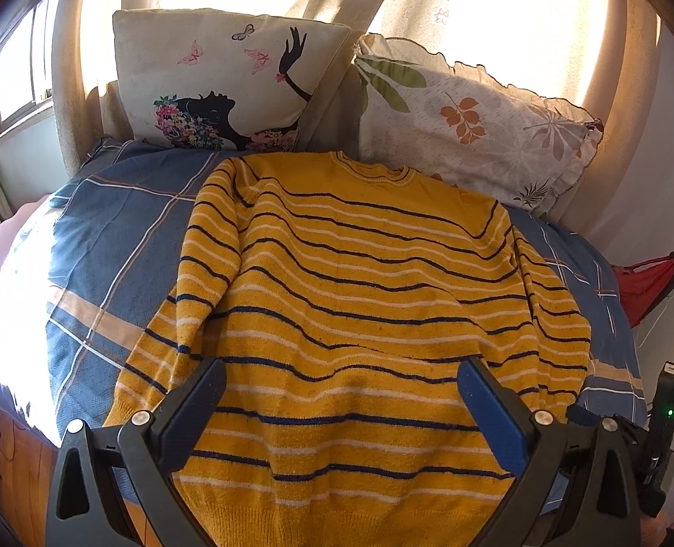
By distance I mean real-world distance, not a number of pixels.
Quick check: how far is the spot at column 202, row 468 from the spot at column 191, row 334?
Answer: approx. 10 cm
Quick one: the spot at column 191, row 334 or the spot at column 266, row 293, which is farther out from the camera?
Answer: the spot at column 266, row 293
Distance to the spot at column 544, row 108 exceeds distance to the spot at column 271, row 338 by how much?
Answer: approx. 12 cm
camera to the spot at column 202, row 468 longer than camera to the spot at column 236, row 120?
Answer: no
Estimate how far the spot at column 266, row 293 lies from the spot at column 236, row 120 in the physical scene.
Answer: approx. 31 cm
